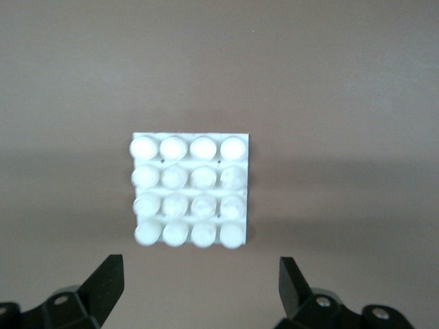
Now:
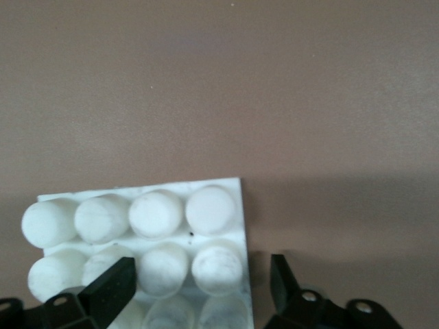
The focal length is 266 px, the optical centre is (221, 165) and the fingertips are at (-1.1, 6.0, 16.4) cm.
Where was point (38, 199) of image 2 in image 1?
[134, 135]
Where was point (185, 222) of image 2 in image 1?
[217, 154]
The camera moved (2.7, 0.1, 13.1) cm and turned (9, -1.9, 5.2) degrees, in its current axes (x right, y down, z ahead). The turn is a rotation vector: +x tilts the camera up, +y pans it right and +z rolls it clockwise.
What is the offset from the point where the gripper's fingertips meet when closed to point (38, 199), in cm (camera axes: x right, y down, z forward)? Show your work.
Match in image 1: (134, 135)
Lens distortion: small
Without the rotation = (134, 135) rotated by (-9, 1.9, -5.2) degrees = (143, 184)
Parallax in x = 143 - 38 = 105 px
Pixels from centre = 143 - 221 = -78 px
Depth = (focal length * move right - pixels from centre * move ahead) / parallax = (266 * 2.7 - (-78) * 13.1) / 105 = (718.2 - (-1021.8)) / 105 = 1740 / 105 = 16.6 cm
Right of the camera: about -11.6 cm
Down from the camera: about 2.2 cm
From the fingertips = (right, down, depth) - fingertips = (-11.6, 2.2, 16.6) - (-1.1, 6.0, 16.4) = (-10.5, -3.8, 0.2) cm
Is that point where the fingertips would close? no
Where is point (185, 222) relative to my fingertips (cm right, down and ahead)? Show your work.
Match in image 1: (217, 154)
Lens distortion: small
Without the rotation = (217, 154) rotated by (-9, 1.9, -5.2) degrees = (227, 196)
Parallax in x = 227 - 185 = 42 px
Pixels from centre = 227 - 221 = 6 px
Depth = (focal length * move right - pixels from centre * move ahead) / parallax = (266 * 2.7 - 6 * 13.1) / 42 = (718.2 - 78.6) / 42 = 639.6 / 42 = 15.2 cm
Right of the camera = (x - centre x) * depth / focal length = (185 - 221) * 15.2 / 266 = -2.1 cm
Down from the camera = (y - centre y) * depth / focal length = (222 - 165) * 15.2 / 266 = 3.3 cm
From the fingertips = (right, down, depth) - fingertips = (-2.1, 3.3, 15.2) - (-1.1, 6.0, 16.4) = (-1.0, -2.7, -1.2) cm
Is that point where the fingertips would close? no
